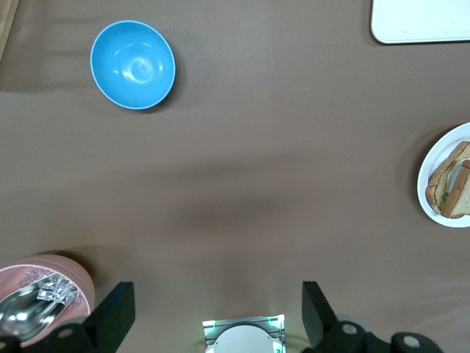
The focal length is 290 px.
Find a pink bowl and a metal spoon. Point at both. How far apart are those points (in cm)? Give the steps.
Pink bowl: pixel (12, 275), depth: about 56.6 cm
Metal spoon: pixel (26, 314), depth: about 56.9 cm
Gap in the image plane: about 8.4 cm
Depth gap = 56.9 - 56.6 = 0.3 cm
Total distance = sqrt(gap in the image plane^2 + depth gap^2) = sqrt(8.4^2 + 0.3^2) = 8.4 cm
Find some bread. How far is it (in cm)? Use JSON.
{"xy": [456, 207], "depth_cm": 53.7}
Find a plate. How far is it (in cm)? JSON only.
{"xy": [441, 150], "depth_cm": 56.3}
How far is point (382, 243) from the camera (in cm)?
63.4
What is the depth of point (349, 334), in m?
0.100
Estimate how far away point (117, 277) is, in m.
0.624
